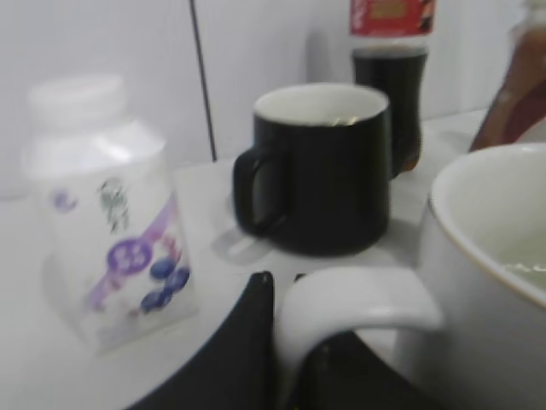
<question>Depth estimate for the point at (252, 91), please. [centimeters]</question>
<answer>roughly 37.3 centimeters</answer>
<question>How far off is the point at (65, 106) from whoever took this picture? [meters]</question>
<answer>roughly 0.161 meters</answer>
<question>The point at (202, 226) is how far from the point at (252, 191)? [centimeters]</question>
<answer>roughly 8.4 centimeters</answer>
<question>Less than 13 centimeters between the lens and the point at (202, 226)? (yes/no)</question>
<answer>no</answer>
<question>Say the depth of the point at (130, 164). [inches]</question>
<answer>roughly 6.6 inches</answer>
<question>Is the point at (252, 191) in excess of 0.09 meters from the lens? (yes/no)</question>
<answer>yes</answer>
